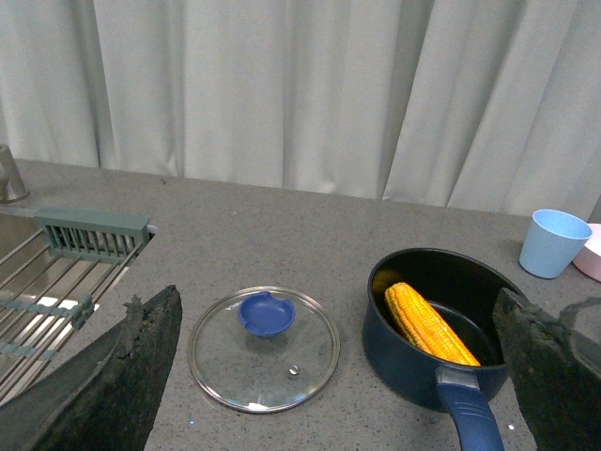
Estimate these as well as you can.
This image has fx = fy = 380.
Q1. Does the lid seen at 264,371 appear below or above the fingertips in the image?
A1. below

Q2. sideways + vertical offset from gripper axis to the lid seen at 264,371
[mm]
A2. 47 mm left, 256 mm down

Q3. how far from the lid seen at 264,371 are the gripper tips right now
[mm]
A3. roughly 320 mm

